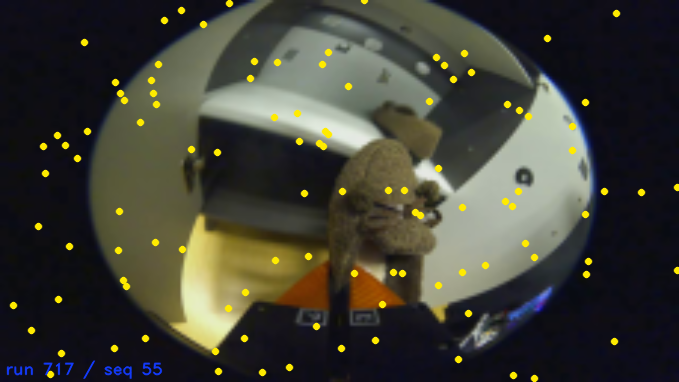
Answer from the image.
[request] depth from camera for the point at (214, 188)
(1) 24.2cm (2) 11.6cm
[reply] (1) 24.2cm
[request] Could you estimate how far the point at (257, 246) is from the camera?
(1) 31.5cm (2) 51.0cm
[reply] (1) 31.5cm
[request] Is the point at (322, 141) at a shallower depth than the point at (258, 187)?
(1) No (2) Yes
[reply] (2) Yes
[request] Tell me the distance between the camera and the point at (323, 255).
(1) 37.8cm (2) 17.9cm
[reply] (1) 37.8cm
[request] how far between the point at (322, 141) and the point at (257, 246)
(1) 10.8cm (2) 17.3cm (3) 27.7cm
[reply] (3) 27.7cm
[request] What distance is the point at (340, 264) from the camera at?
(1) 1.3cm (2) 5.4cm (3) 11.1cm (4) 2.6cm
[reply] (3) 11.1cm
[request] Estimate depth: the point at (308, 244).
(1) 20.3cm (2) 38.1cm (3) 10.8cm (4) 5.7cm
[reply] (2) 38.1cm
